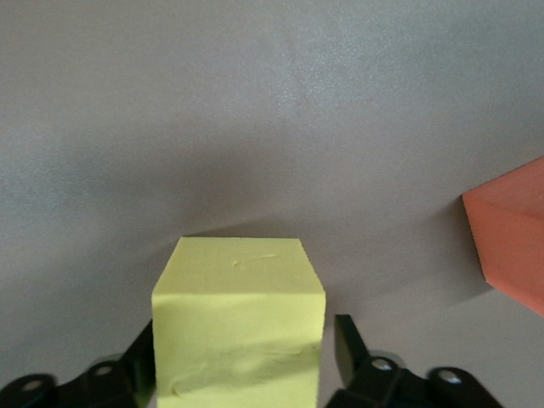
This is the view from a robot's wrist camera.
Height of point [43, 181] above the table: 0.000 meters
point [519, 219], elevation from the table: 0.035 meters
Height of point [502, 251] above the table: 0.021 meters
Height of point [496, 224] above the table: 0.021 meters
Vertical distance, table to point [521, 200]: 0.026 meters
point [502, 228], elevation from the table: 0.025 meters
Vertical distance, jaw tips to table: 0.020 meters
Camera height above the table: 0.164 meters
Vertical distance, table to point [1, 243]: 0.000 meters
